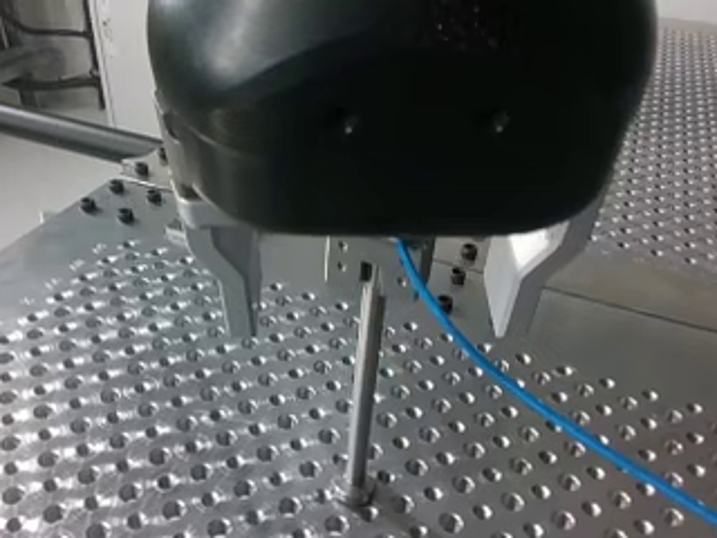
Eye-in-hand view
Is it the spot at pixel (529, 427) or the thin post near (364, 382) that's farther from the camera?
[A] the thin post near (364, 382)
[B] the spot at pixel (529, 427)
Answer:
B
Which one's further back, the spot at pixel (106, 256) or the spot at pixel (10, 66)?
[A] the spot at pixel (10, 66)
[B] the spot at pixel (106, 256)
Answer:
A
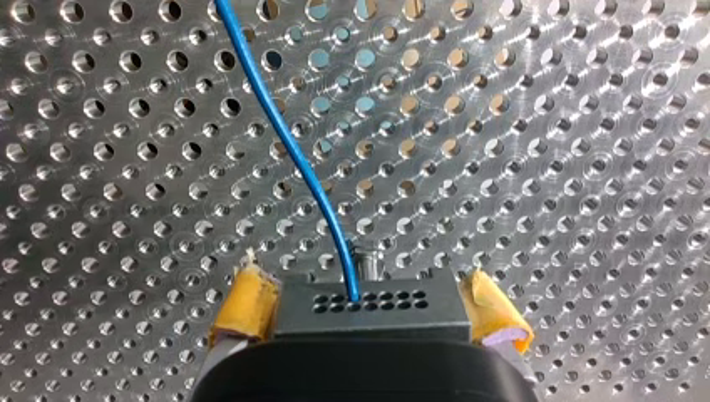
Is it the spot at pixel (591, 149) or the spot at pixel (612, 300) that's farther from the camera?
[A] the spot at pixel (591, 149)
[B] the spot at pixel (612, 300)
Answer:
B
